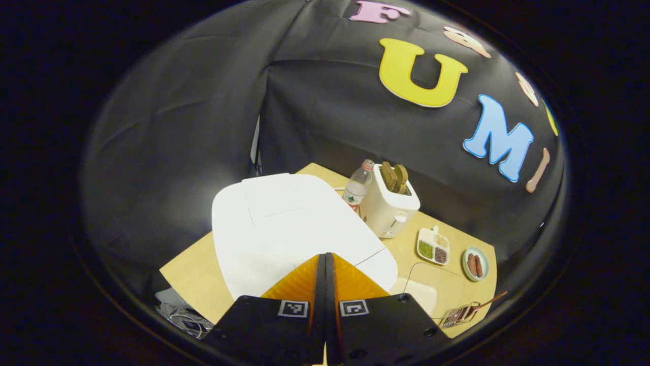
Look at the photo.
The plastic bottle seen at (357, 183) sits 48.0 cm from the camera.
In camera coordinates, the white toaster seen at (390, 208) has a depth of 42.4 cm.
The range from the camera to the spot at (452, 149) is 47.4 cm.
